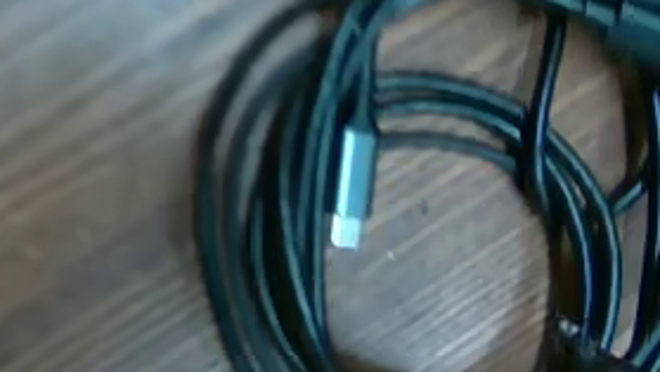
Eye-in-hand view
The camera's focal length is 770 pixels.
sensor-to-spot at x=419, y=363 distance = 215 mm.
camera depth of the spot at x=228, y=242 = 196 mm.
the spot at x=419, y=363 ↔ the spot at x=268, y=344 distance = 44 mm.
Euclidean the spot at x=311, y=342–the spot at x=228, y=242 = 32 mm.
viewer distance to the spot at x=228, y=261 = 196 mm.
